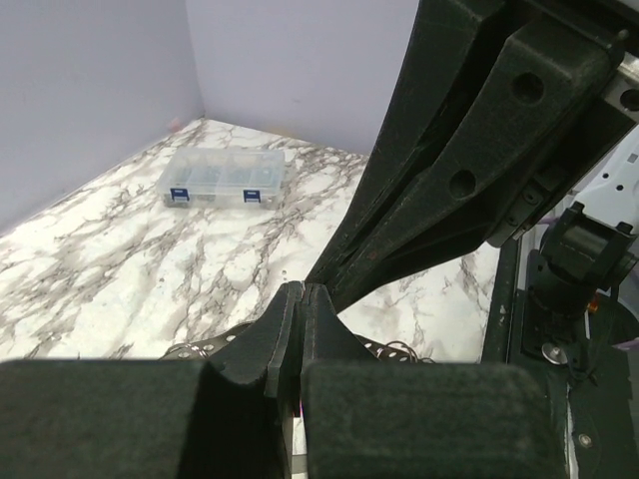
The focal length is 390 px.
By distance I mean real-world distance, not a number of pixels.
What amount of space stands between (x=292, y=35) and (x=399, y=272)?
0.729 meters

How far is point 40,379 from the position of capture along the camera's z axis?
0.033 m

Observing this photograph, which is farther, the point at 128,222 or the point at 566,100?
the point at 128,222

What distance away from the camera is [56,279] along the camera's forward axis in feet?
1.735

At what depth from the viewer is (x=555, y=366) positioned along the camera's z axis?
44.2 centimetres

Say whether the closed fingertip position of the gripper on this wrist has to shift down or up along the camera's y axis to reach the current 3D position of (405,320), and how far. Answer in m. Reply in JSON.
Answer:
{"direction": "down", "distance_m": 0.077}

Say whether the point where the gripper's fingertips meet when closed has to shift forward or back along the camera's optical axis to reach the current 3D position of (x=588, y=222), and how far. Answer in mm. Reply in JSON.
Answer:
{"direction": "forward", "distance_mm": 261}

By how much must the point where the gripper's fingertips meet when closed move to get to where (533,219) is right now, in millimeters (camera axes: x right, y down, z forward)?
(93, -29, 11)

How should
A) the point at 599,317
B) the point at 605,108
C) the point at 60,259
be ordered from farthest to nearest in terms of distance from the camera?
the point at 60,259 > the point at 599,317 > the point at 605,108

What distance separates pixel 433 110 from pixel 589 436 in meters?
0.424

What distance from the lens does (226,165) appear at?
72.7 centimetres

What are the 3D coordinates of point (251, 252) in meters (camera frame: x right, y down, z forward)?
(-0.106, 0.013, 0.578)

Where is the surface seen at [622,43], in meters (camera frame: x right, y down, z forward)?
(0.071, -0.047, 0.091)

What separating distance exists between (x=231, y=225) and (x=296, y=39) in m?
0.405

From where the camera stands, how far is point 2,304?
1.621 ft

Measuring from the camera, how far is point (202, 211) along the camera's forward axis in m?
0.653

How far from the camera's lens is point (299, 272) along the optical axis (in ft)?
1.805

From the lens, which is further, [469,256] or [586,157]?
[469,256]

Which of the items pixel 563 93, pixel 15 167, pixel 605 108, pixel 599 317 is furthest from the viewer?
pixel 15 167

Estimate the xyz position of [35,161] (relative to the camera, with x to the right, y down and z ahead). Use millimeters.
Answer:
(-466, -135, 627)

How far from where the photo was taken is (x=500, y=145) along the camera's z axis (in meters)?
0.107

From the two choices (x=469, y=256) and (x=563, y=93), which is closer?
(x=563, y=93)

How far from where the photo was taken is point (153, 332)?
468mm

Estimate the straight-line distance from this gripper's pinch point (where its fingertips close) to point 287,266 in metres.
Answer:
0.412

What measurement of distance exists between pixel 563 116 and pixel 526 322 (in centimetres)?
45.5

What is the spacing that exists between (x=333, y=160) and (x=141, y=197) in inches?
14.53
